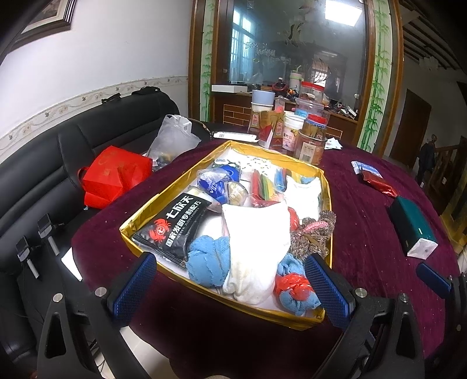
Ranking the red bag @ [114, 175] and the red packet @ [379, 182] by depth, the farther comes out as the red bag.
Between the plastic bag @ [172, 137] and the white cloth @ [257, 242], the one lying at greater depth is the plastic bag.
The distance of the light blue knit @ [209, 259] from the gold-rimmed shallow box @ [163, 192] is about 12 centimeters.
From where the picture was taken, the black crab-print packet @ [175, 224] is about 20 centimeters away.
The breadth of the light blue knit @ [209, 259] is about 4 centimeters.
